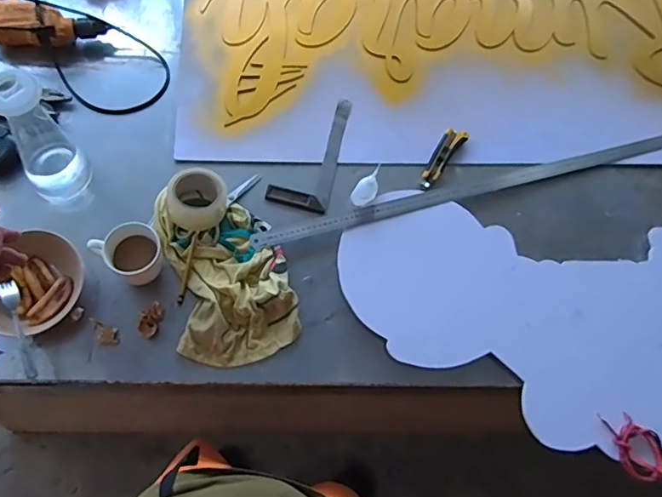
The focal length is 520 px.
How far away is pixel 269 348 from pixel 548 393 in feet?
1.472

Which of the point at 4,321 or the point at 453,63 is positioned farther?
the point at 453,63

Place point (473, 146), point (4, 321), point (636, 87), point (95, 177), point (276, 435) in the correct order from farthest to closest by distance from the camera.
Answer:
point (276, 435) → point (636, 87) → point (473, 146) → point (95, 177) → point (4, 321)

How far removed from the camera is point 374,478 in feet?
5.036

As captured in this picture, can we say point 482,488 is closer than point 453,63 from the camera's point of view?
No

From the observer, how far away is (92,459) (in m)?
1.439

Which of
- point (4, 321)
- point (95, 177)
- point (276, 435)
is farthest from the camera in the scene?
point (276, 435)

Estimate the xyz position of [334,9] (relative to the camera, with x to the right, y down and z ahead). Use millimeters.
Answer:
(5, -525, 1103)

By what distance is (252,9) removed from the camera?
41.93 inches

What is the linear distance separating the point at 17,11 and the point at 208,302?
0.695 meters

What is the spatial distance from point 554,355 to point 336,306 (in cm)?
36.0

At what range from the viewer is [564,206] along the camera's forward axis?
1004 millimetres

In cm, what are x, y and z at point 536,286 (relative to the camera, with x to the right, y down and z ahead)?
(34.6, 6.1, 94.3)

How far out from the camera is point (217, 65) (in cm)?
100.8

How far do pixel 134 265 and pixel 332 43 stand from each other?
62.6cm

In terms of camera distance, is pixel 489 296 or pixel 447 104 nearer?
pixel 489 296

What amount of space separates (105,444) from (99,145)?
3.076 feet

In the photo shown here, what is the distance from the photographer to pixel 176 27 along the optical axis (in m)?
1.032

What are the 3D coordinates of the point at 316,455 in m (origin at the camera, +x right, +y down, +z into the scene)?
(-0.050, 0.586, 1.529)

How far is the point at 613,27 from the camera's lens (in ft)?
3.934

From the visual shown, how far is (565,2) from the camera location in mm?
1199

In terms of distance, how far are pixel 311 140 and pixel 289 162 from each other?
0.206 ft

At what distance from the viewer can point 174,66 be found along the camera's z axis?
0.998m
